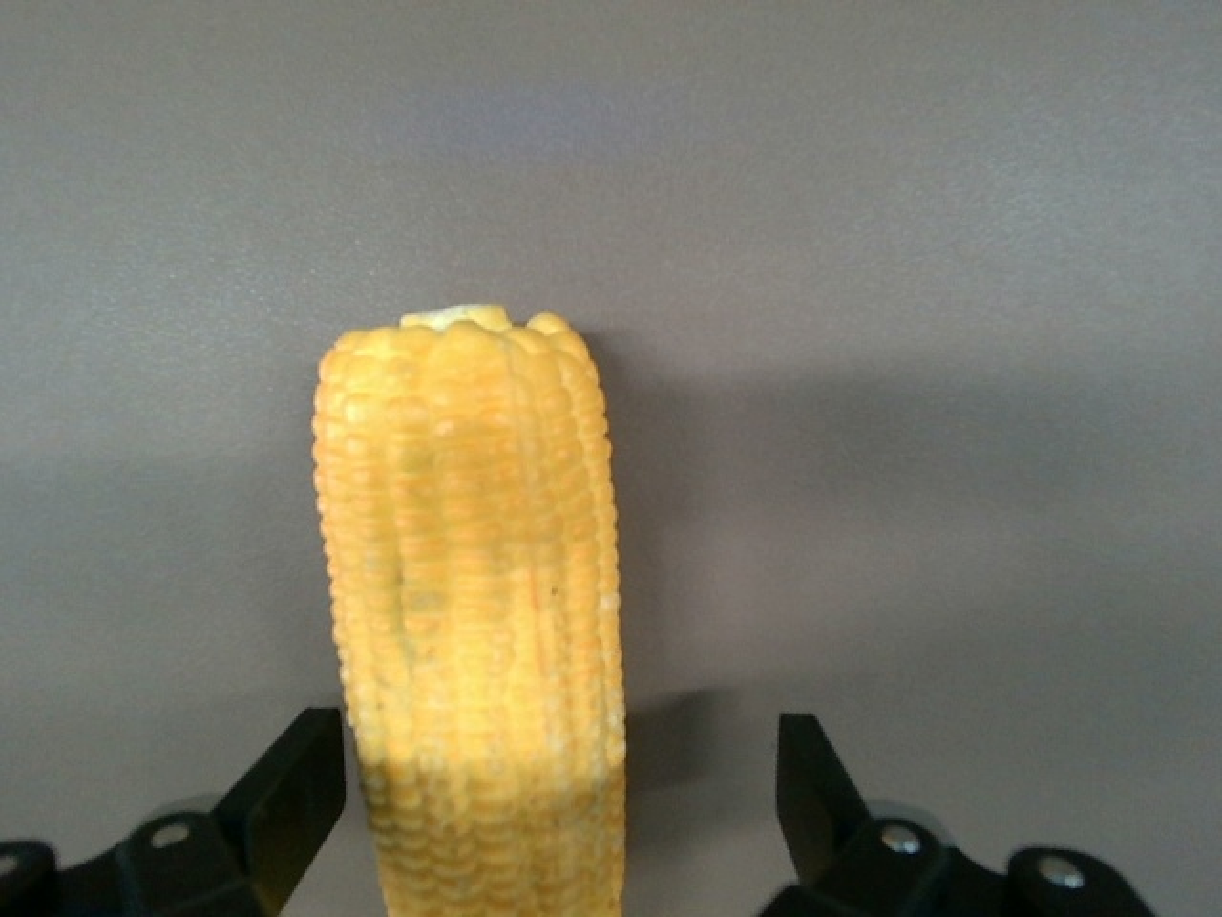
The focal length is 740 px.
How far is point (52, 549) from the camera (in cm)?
15.8
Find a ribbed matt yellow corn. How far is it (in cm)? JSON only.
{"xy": [464, 447], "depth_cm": 11.2}
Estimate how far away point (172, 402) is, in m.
0.154
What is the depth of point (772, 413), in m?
0.155
